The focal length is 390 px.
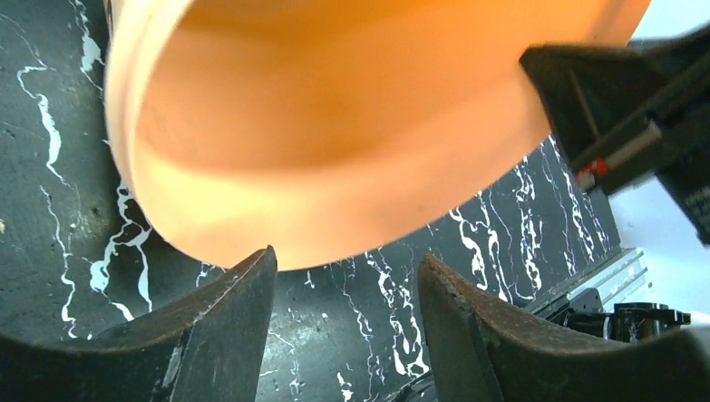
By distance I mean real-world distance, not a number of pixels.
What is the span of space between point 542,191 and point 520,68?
383 mm

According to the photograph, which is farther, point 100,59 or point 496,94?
point 100,59

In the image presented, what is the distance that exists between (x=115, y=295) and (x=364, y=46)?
9.39 inches

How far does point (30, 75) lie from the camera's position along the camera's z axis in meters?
0.262

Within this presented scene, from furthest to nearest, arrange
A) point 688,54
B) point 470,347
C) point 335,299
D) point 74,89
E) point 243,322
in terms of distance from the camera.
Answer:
point 335,299
point 74,89
point 688,54
point 243,322
point 470,347

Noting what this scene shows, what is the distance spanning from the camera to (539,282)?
1.751 ft

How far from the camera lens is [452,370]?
0.097 m

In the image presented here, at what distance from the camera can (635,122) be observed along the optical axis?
17.3 cm

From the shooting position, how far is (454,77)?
25.7 cm

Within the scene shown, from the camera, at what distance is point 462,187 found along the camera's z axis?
0.272 meters

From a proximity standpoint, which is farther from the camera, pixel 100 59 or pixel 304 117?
pixel 100 59

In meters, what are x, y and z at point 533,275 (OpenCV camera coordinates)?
(0.242, 0.101, 0.530)

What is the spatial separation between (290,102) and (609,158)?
18.4 centimetres

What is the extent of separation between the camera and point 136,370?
2.13 inches

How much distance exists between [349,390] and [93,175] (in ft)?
0.890

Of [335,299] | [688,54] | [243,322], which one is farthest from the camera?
[335,299]

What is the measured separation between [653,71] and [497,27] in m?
0.091

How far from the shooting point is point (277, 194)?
9.96 inches

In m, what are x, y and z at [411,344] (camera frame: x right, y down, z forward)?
(0.057, 0.146, 0.397)

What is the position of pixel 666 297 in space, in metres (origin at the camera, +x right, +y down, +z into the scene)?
(0.552, 0.171, 0.691)

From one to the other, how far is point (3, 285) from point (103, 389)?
0.851ft

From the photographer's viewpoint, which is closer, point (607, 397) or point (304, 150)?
point (607, 397)

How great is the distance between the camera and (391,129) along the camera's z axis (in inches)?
10.70
